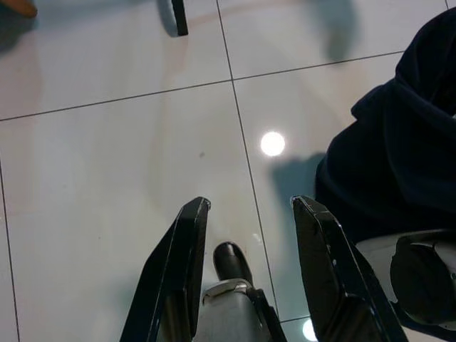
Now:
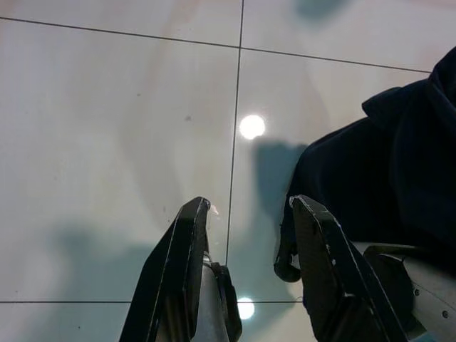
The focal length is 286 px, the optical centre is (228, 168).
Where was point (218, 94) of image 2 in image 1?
[223, 128]
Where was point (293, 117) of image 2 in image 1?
[301, 130]
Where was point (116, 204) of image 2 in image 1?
hidden
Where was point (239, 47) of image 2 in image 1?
[231, 79]
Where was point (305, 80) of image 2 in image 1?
[302, 92]
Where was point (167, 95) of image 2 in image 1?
[177, 141]
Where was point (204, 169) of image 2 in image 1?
[228, 200]
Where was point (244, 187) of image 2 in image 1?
[270, 209]
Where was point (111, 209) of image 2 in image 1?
hidden
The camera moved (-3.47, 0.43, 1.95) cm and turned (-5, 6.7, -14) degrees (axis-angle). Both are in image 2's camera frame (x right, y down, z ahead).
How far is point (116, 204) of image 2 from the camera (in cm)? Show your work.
Same point in image 1: hidden, so can't triangulate
Estimated depth ~ 60.8 cm
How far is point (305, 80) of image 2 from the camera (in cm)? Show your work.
Same point in image 1: (302, 92)
Lens distortion: small
With the camera's turn undone = (302, 92) rotated by (5, -6.7, 14) degrees = (288, 84)
Disparity in x = 288 - 305 = -17 px
Pixels from centre = 288 - 228 = 60 px
Depth = (focal length * move right - pixels from centre * move ahead) / disparity = (286 * (-3.47) - 60 * 1.95) / (-17) = (-992.42 - 117) / (-17) = -1109.42 / (-17) = 65.3 cm
